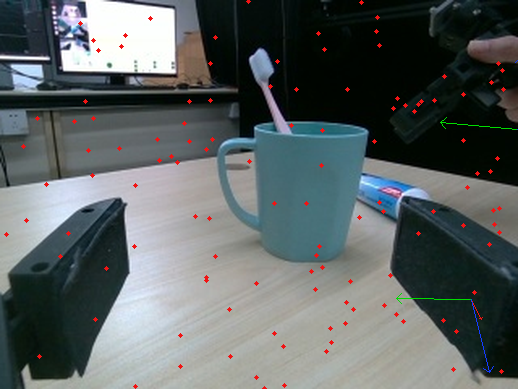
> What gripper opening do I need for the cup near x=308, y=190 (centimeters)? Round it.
about 11 centimetres
